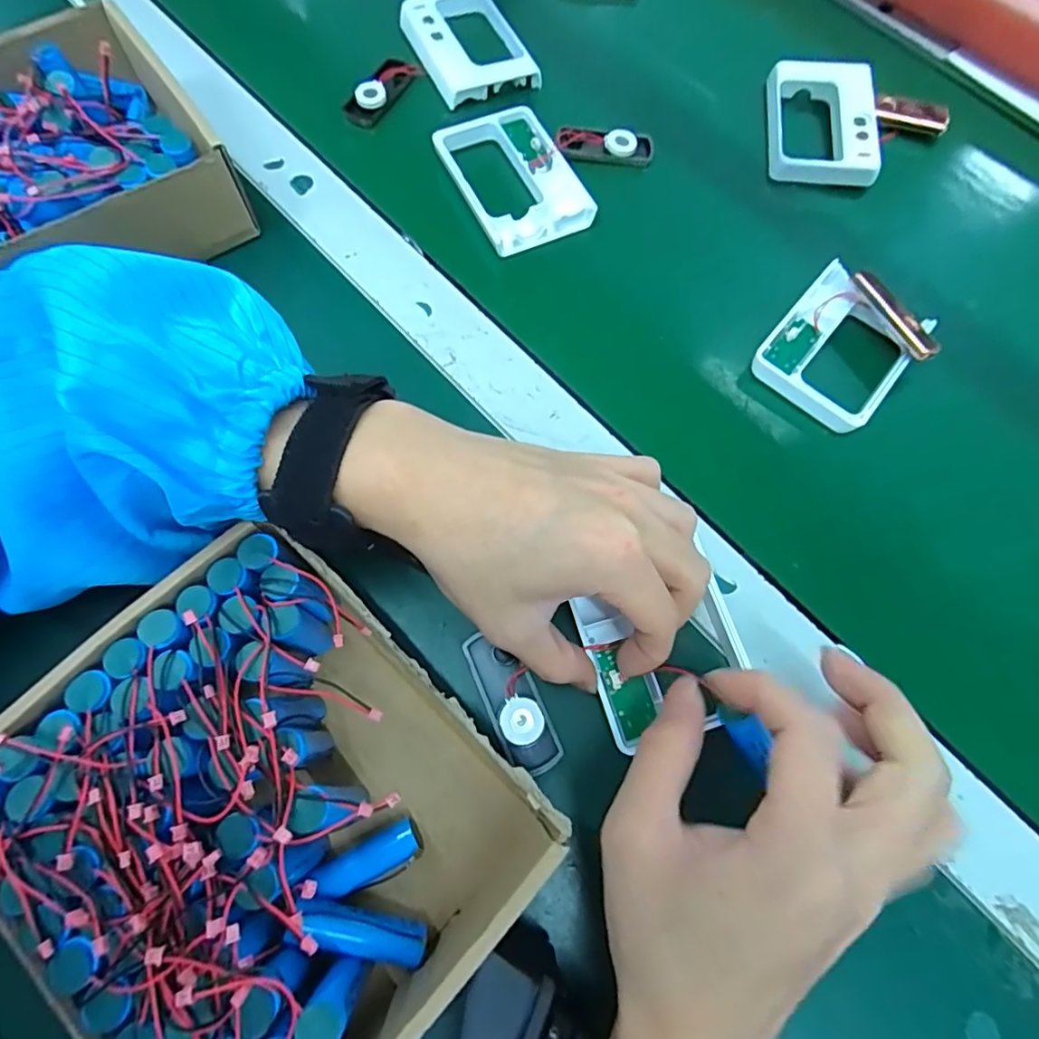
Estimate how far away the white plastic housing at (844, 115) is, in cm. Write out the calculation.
Opposite edges: (826, 61), (826, 186)
Real span ≈ 8.3 cm
Span in pixels = 186 - 61 = 125 px
Focal length ≈ 580 px
Distance = focal length · real span / span in pixels = 580 · 8.3 / 125 = 38.5 cm
